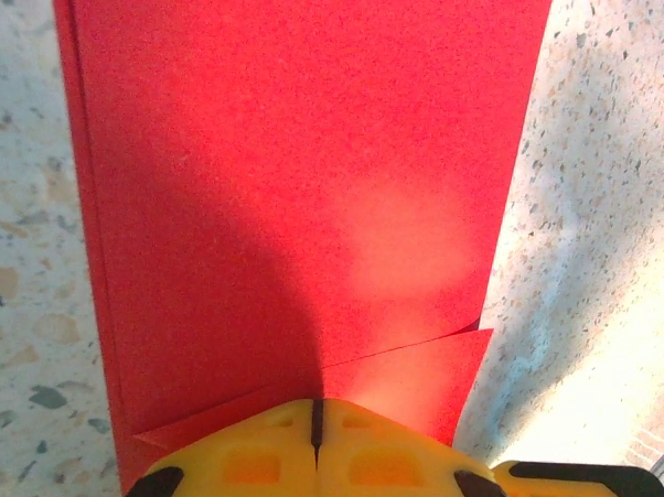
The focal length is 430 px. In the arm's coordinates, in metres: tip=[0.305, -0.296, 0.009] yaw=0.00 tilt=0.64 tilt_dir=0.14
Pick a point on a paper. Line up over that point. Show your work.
Paper: at (289, 187)
Going straight down, the gripper lands at: (312, 417)
Offset right in the picture ≈ -0.005 m
Offset up in the picture ≈ 0.052 m
Picture right, in the arm's axes = (cos(yaw), sin(yaw)) = (cos(0.00), sin(0.00)) = (1.000, 0.000)
Picture up, in the arm's axes = (-sin(yaw), cos(yaw)) = (0.000, 1.000)
Move = offset right × picture right + offset up × picture up = -0.005 × (1.000, 0.000) + 0.052 × (0.000, 1.000) = (-0.005, 0.052) m
New position = tip + move = (0.305, -0.296) + (-0.005, 0.052) = (0.300, -0.244) m
Length of the move = √((-0.005)² + 0.052²) = 0.052 m
Lined up before moving (within 0.02 m)? 0.052 ≥ 0.02, so no
